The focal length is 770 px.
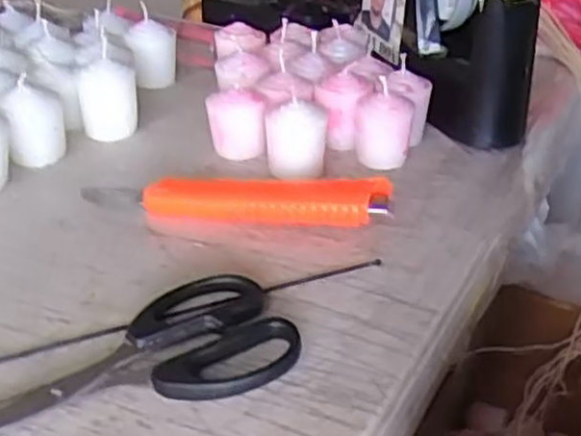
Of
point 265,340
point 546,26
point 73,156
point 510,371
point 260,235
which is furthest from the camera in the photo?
point 510,371

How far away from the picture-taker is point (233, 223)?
0.43 metres

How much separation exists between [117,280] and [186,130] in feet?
0.60

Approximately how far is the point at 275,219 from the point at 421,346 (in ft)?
0.39

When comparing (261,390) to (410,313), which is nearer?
(261,390)

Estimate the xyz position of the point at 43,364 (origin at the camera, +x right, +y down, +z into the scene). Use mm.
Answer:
(-101, 61, 336)

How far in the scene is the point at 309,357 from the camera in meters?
0.34

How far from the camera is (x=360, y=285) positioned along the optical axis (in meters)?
0.39

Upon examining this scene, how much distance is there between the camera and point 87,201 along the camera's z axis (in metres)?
0.46

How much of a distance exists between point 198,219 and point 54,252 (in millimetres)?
76

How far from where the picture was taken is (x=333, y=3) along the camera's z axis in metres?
0.68

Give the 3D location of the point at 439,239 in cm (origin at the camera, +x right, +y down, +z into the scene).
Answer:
(8.6, 1.2, 43.3)

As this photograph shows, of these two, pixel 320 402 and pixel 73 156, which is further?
pixel 73 156

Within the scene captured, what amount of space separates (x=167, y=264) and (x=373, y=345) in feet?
0.39

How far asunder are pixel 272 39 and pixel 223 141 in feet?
0.49

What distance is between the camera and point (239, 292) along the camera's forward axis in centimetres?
37.6

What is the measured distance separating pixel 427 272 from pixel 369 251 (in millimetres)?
34

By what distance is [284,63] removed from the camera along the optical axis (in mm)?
541

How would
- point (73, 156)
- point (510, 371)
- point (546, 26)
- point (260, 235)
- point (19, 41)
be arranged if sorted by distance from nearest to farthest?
point (260, 235), point (73, 156), point (19, 41), point (546, 26), point (510, 371)

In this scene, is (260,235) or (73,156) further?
(73,156)

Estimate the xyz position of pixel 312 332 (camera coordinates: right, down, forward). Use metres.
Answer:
(0.011, 0.053, 0.357)

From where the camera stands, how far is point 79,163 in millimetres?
515

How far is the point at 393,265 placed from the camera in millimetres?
407
